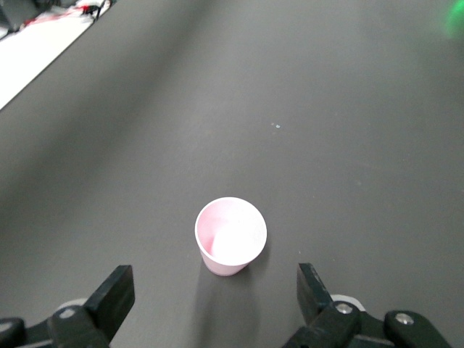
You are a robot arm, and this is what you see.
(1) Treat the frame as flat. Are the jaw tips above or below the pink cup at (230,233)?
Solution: below
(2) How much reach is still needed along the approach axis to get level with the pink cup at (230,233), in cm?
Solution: 20.3 cm
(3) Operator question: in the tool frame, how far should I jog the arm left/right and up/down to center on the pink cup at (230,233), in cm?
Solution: right 0.5 cm; down 3.0 cm
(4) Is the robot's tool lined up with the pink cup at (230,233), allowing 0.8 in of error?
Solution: no
